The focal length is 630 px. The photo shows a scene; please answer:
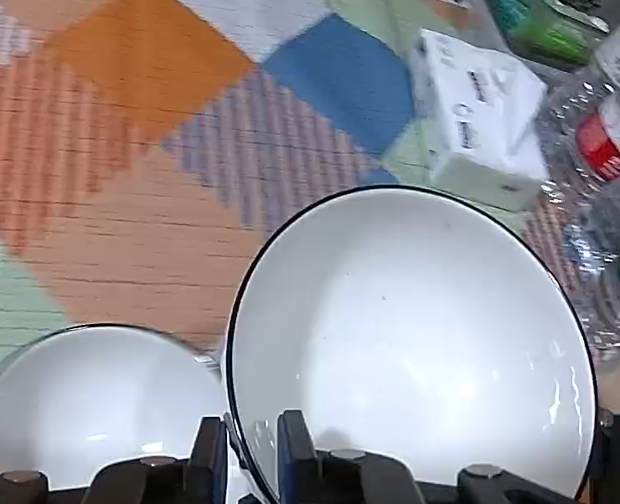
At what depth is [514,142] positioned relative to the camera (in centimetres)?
45.2

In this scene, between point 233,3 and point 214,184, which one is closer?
point 214,184

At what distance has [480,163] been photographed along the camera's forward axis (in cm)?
44.9

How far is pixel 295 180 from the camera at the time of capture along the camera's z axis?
0.429 metres

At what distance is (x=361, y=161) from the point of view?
1.511 ft

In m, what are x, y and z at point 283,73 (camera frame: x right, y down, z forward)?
(-0.019, -0.140, 0.477)

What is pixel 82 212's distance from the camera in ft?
1.170

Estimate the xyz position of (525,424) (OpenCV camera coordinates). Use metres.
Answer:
(0.069, 0.053, 0.184)

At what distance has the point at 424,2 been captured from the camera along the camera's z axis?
1.994 feet

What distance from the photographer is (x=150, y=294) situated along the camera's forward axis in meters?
0.349

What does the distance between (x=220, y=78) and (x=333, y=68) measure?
0.333ft

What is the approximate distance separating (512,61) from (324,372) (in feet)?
1.238

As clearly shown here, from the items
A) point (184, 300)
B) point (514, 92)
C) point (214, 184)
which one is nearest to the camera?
point (184, 300)

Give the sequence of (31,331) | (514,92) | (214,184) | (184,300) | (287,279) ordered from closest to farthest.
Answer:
(287,279), (31,331), (184,300), (214,184), (514,92)

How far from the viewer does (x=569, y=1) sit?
0.565 meters

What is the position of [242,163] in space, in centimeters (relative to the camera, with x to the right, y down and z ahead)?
(-4.5, -6.0, 41.9)

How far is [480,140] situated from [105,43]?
284mm

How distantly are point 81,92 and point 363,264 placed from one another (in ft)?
0.959

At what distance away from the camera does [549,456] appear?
0.176 metres

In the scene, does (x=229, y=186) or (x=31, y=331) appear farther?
(x=229, y=186)

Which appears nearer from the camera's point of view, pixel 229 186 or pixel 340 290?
pixel 340 290

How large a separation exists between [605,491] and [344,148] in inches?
12.90
